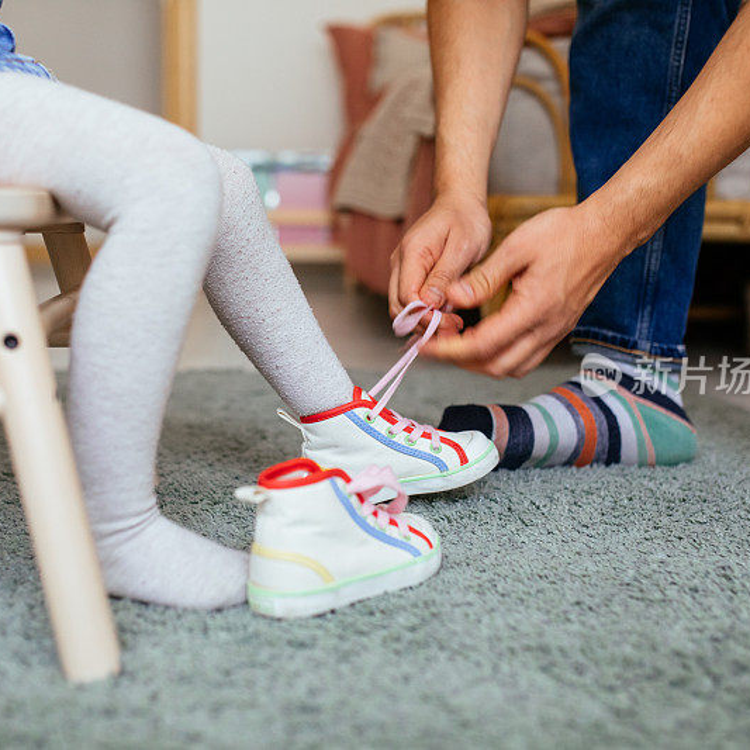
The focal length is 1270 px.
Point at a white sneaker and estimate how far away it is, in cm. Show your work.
Position in the image: (394, 445)
Edges: (279, 414), (493, 467)
Span in the image = √((493 - 279)² + (467 - 414)²) = 220 px
Actual span ≈ 16.4 cm
Distance = focal length · actual span / span in the image = 1270 · 16.4 / 220 = 94.7 cm
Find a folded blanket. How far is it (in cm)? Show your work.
Position in the image: (387, 148)
Edges: (359, 210), (425, 68)
Span in the image = √((425 - 359)² + (210 - 68)²) = 157 px
Actual span ≈ 23.3 cm
Distance = focal length · actual span / span in the image = 1270 · 23.3 / 157 = 188.5 cm
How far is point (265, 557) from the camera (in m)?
0.774
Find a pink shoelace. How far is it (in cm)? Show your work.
Position in the image: (401, 369)
Edges: (407, 442), (414, 301)
Span in the image = √((414 - 407)² + (442 - 301)²) = 141 px
Actual span ≈ 9.9 cm
Distance = focal length · actual span / span in the image = 1270 · 9.9 / 141 = 89.2 cm
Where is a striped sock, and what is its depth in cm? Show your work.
Position in the image: (588, 421)
Edges: (439, 427), (687, 415)
Span in the image = √((687 - 439)² + (427 - 415)²) = 248 px
Actual span ≈ 21.0 cm
Distance = focal length · actual span / span in the image = 1270 · 21.0 / 248 = 107.5 cm
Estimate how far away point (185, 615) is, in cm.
77.3
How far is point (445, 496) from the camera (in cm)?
99.2
